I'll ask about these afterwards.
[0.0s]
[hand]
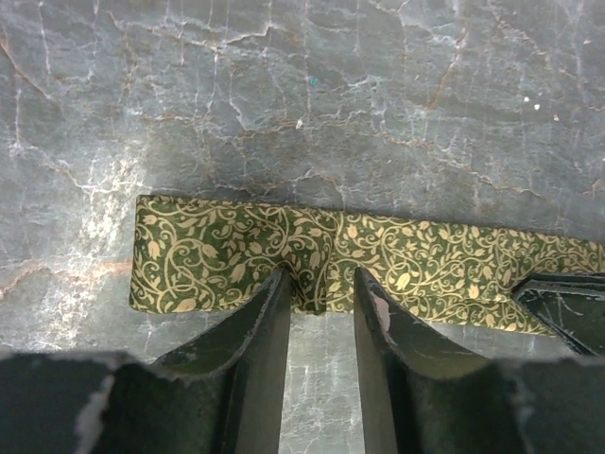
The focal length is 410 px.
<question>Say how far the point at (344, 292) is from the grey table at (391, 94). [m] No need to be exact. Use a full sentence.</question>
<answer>Between the point at (344, 292) and the grey table at (391, 94), the distance is 0.09 meters.</answer>
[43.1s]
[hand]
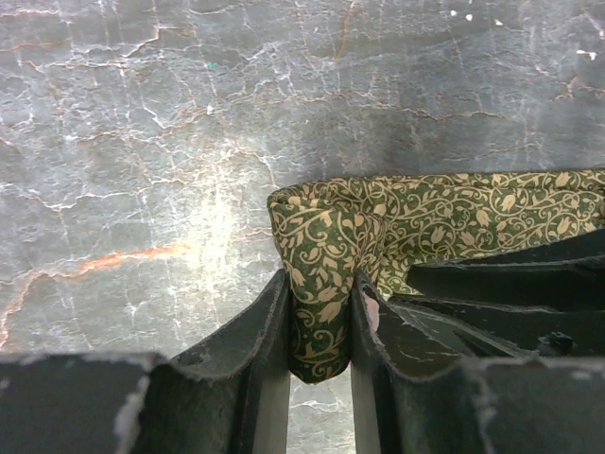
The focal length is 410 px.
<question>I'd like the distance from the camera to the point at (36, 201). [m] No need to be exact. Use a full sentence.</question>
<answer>The point at (36, 201) has a depth from the camera of 0.19 meters.</answer>
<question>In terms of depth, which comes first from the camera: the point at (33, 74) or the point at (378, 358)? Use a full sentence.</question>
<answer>Of the two, the point at (33, 74) and the point at (378, 358), the one nearest the camera is the point at (378, 358).</answer>
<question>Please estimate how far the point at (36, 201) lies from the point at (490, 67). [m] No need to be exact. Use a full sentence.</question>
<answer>The Euclidean distance from the point at (36, 201) to the point at (490, 67) measures 0.21 meters.</answer>
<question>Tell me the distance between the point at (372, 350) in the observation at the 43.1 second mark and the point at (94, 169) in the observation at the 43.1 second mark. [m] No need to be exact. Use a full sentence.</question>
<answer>In the real scene, the point at (372, 350) in the observation at the 43.1 second mark and the point at (94, 169) in the observation at the 43.1 second mark are separated by 0.16 meters, point to point.</answer>
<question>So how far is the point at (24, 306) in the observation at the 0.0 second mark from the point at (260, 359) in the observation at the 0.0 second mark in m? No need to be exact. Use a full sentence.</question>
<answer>The distance of the point at (24, 306) in the observation at the 0.0 second mark from the point at (260, 359) in the observation at the 0.0 second mark is about 0.11 meters.</answer>
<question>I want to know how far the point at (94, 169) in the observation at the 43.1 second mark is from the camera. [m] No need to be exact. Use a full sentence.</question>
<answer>Relative to the camera, the point at (94, 169) in the observation at the 43.1 second mark sits at a depth of 0.19 meters.</answer>
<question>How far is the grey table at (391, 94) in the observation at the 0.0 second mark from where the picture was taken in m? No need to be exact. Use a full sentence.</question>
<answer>Relative to the camera, the grey table at (391, 94) in the observation at the 0.0 second mark sits at a depth of 0.18 meters.</answer>
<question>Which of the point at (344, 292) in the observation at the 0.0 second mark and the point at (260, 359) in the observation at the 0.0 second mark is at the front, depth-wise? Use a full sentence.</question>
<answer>Looking at the point at (344, 292) in the observation at the 0.0 second mark and the point at (260, 359) in the observation at the 0.0 second mark, the camera sits closer to the point at (260, 359) in the observation at the 0.0 second mark.</answer>
